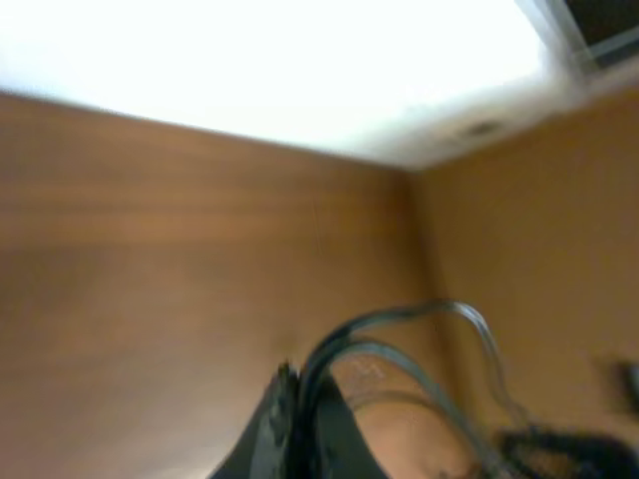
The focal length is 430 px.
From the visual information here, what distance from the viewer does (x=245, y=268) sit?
0.601 m

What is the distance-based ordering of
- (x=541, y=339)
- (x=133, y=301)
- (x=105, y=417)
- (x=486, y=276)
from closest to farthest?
(x=105, y=417) < (x=133, y=301) < (x=541, y=339) < (x=486, y=276)

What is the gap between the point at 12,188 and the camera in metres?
0.398

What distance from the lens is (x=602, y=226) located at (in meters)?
0.802

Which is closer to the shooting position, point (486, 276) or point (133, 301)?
point (133, 301)

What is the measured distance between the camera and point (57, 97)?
0.420m

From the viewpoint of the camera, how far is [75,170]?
0.450 meters

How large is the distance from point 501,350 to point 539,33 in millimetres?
629

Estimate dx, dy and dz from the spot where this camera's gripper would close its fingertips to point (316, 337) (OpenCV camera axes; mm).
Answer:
(-3, 119, 582)

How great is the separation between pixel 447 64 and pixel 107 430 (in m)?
0.567

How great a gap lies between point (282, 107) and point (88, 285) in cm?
31.9

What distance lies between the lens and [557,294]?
0.851 metres

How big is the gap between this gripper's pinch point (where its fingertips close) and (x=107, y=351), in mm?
398

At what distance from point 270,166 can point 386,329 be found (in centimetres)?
37.9

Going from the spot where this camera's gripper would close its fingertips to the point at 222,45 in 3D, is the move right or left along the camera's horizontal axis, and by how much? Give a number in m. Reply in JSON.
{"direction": "left", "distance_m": 0.089}

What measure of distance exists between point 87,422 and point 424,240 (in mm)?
792

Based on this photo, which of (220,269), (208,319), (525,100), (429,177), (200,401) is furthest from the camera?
(429,177)

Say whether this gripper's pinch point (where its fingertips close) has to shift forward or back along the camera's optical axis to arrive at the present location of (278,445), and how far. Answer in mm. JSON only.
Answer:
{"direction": "back", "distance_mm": 33}

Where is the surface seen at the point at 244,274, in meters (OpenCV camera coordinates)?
(-0.104, 0.049, 0.595)

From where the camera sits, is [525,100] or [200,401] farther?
[525,100]

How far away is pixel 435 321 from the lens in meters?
0.998

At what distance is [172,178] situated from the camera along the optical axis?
546mm

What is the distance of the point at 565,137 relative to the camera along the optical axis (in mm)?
838

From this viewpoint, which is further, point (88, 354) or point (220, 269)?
point (220, 269)

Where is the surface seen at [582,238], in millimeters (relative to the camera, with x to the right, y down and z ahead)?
(497, -1, 821)

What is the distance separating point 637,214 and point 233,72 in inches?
29.09

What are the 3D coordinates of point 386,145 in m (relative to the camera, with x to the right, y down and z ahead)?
(0.130, -0.183, 0.846)
